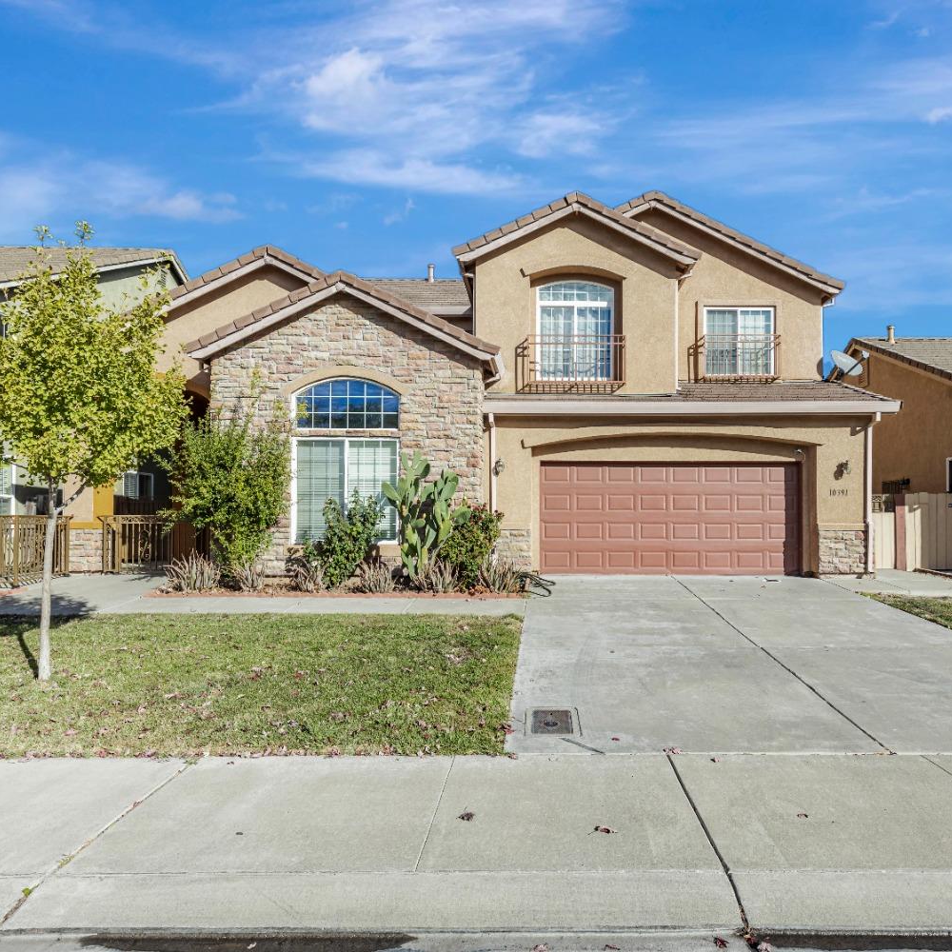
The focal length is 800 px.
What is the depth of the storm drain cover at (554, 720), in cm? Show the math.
Endpoints: (530, 721), (573, 721)
Real size ≈ 34.8 cm
Size in pixels = 573 - 530 = 43 px
Distance = focal length × real size / size in pixels = 800 × 34.8 / 43 = 647.4 cm
